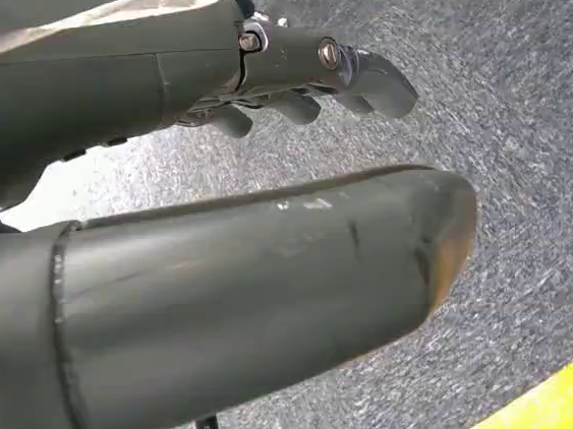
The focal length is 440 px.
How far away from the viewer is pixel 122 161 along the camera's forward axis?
5.197 ft

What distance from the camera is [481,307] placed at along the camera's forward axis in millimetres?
584

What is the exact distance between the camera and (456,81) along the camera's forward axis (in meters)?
0.695

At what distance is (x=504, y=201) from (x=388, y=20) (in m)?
0.446

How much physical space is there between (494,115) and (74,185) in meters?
1.723

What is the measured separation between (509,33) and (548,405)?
0.526 m

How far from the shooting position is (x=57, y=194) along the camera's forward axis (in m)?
1.996

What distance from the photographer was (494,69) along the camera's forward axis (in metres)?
0.652

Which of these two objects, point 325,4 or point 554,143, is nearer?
point 554,143

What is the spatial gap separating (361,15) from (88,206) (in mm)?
1285

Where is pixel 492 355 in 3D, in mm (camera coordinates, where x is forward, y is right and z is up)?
(558, 268, -184)

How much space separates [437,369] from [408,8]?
640 mm

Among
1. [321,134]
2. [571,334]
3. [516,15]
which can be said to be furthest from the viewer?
[321,134]

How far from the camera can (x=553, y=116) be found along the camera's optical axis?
57.4 centimetres

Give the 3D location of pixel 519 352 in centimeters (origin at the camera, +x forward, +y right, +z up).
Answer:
(53.7, 29.4, -17.4)

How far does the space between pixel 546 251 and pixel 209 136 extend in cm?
89.6

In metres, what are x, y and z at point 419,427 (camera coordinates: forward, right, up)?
(0.600, 0.186, -0.297)

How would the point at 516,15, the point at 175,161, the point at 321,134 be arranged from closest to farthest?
1. the point at 516,15
2. the point at 321,134
3. the point at 175,161

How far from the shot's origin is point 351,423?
67.8cm

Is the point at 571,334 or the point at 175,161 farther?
the point at 175,161

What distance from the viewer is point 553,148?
1.856ft

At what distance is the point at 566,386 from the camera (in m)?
0.493

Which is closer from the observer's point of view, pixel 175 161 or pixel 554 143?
pixel 554 143
